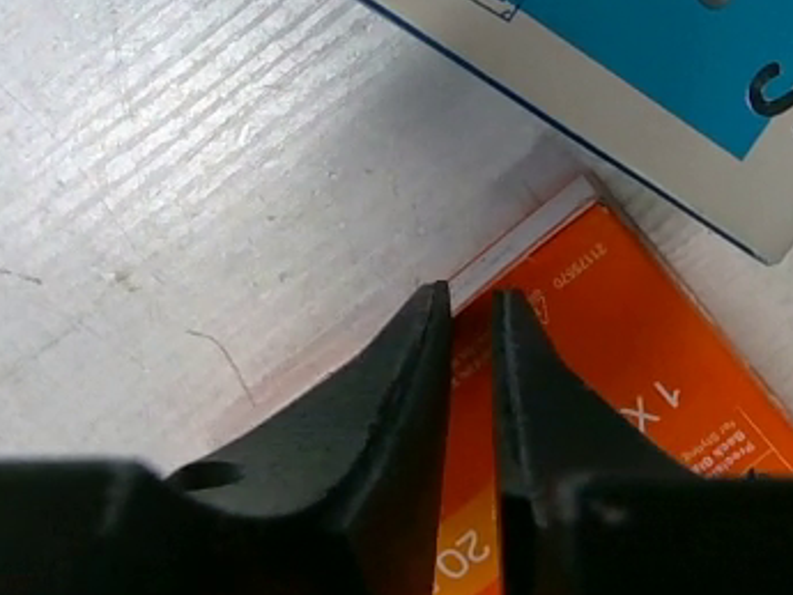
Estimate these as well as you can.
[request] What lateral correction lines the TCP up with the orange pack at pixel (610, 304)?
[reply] Right 23mm
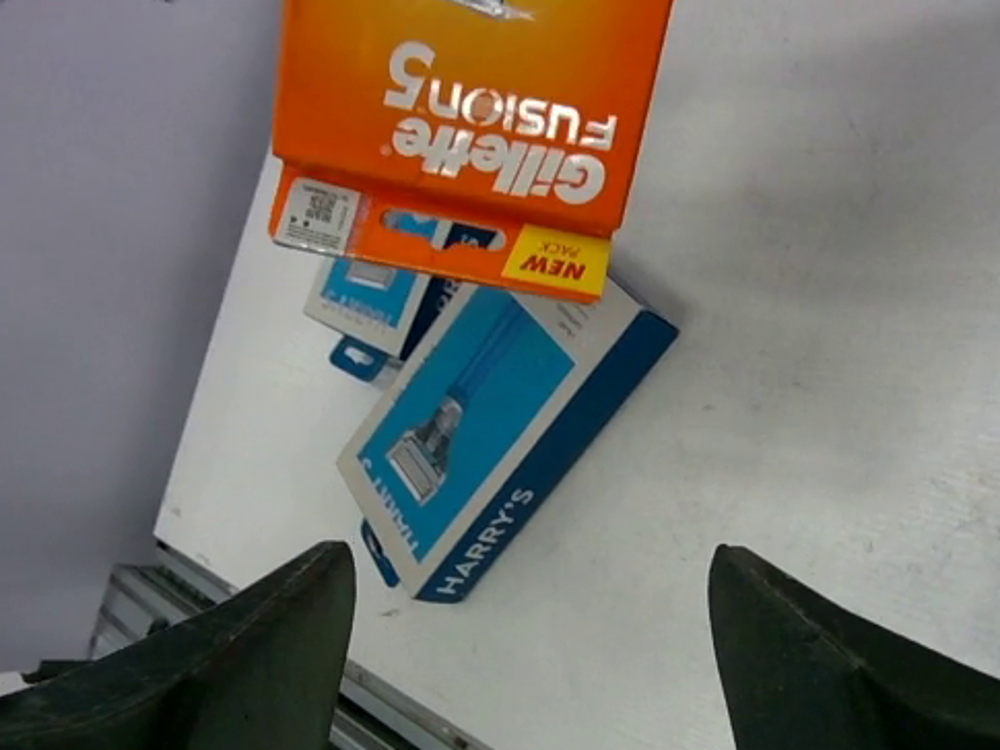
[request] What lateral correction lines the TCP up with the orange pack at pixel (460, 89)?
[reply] Left 16mm
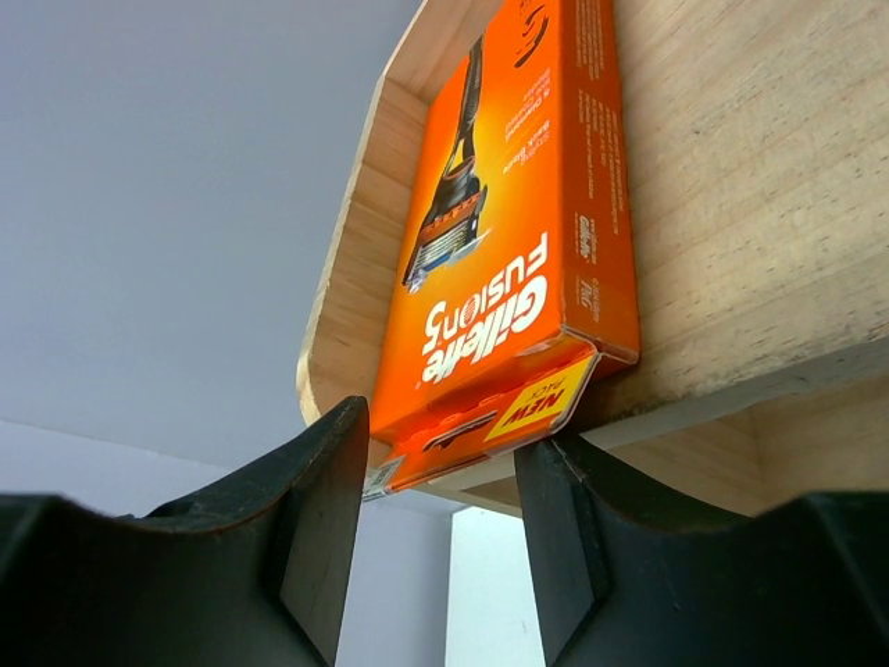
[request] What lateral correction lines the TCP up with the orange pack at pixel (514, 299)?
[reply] Right 21mm
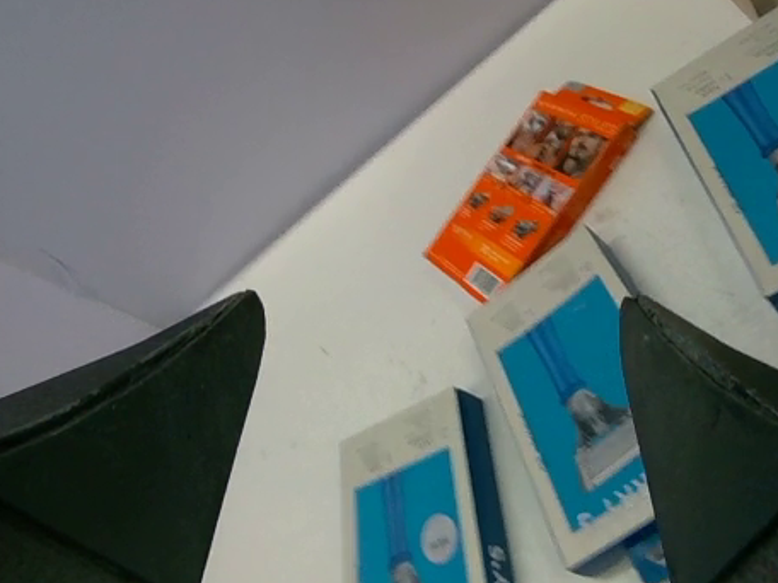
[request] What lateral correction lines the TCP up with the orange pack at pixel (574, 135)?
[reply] Right 85mm
